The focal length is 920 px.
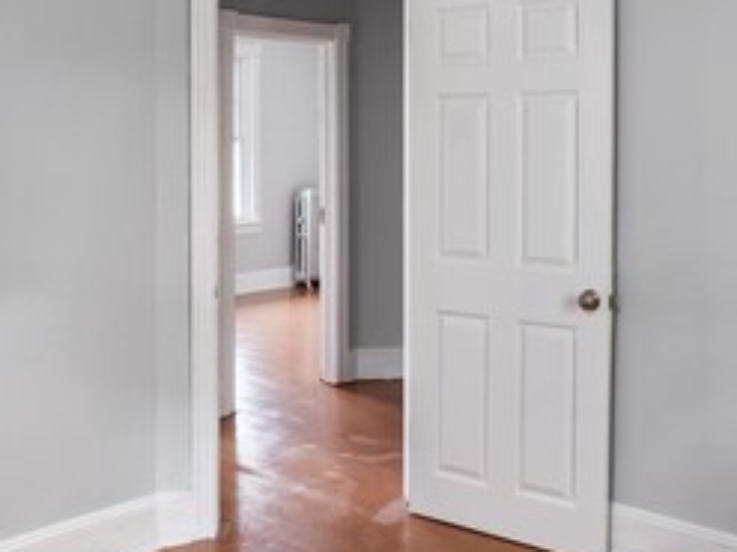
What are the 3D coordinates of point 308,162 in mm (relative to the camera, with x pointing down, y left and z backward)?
(-1175, 624, -9321)

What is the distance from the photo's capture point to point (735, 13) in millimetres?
2955

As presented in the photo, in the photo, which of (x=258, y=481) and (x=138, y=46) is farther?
(x=258, y=481)

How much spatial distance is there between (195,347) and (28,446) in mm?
678

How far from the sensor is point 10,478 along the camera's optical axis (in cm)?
298

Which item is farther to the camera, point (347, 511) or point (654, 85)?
point (347, 511)

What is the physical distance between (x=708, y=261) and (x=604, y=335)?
432mm

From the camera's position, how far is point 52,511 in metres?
3.11

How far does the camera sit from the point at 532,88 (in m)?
3.31

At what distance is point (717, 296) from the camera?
10.2ft

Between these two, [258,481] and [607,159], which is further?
[258,481]

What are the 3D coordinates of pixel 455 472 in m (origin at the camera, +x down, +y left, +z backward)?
(0.75, -0.32, -3.69)

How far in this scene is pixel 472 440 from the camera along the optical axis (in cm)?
363

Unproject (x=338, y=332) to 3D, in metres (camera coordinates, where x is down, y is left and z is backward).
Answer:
(0.33, 0.19, -5.69)

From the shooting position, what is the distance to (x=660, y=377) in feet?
10.7

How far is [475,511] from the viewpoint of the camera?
3643 millimetres

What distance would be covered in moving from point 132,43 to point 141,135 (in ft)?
1.08

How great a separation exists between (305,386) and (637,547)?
2676 millimetres

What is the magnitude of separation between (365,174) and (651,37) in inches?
105

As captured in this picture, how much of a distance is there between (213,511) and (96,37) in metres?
1.78

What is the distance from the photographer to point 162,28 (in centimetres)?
322
